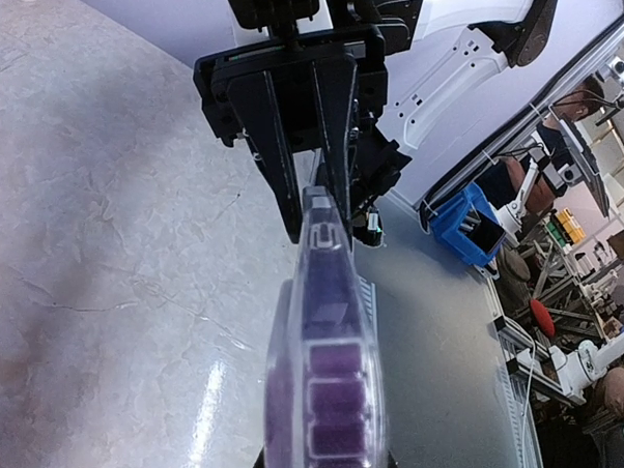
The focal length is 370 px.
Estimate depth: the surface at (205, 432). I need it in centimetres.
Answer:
24.3 cm
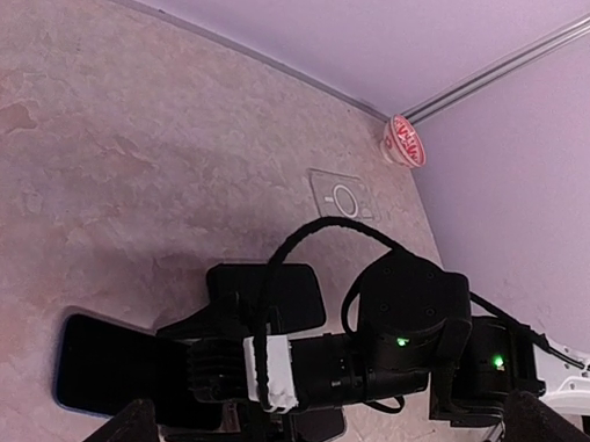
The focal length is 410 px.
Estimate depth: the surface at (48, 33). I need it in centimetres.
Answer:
33.1 cm
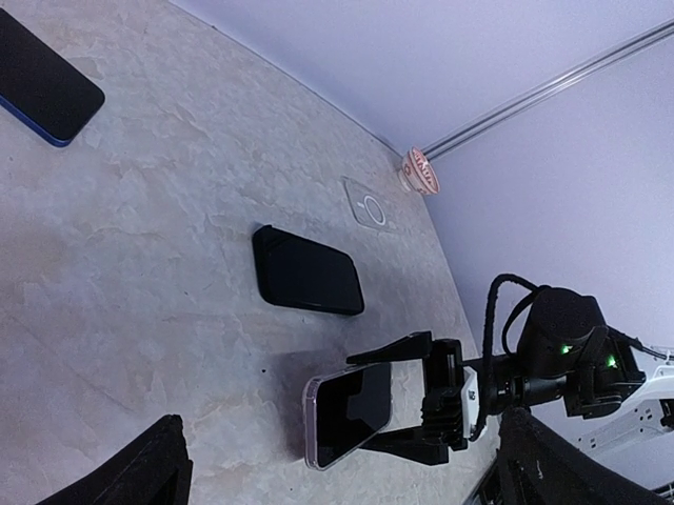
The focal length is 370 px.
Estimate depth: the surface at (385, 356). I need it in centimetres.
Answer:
31.5 cm
